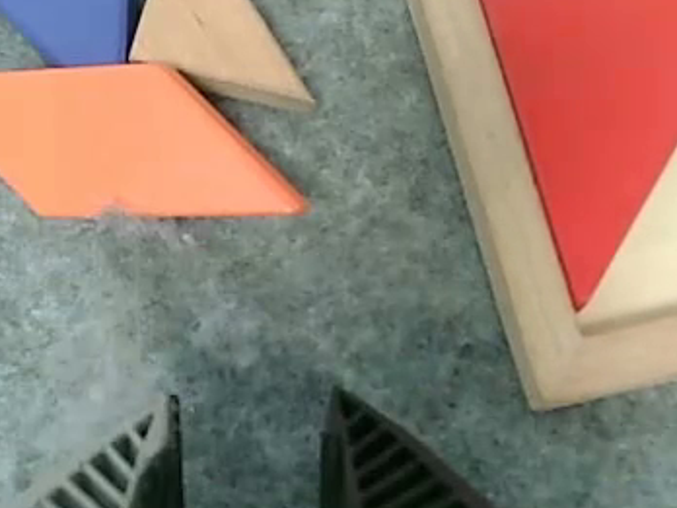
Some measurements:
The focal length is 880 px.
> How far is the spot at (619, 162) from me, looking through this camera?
about 5.8 in
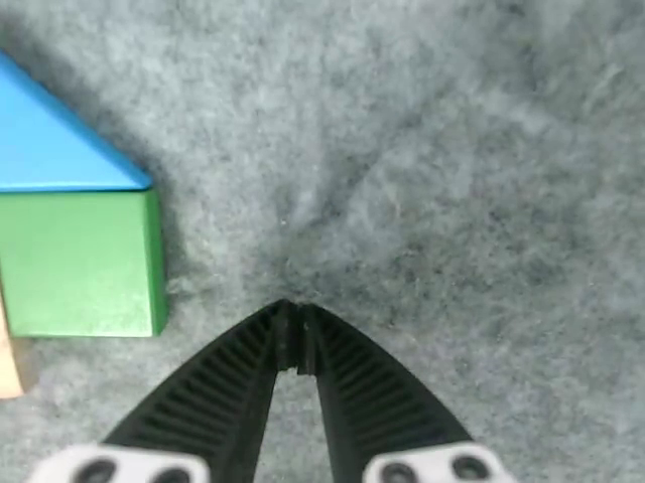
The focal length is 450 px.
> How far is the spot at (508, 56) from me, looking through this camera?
about 3.9 in
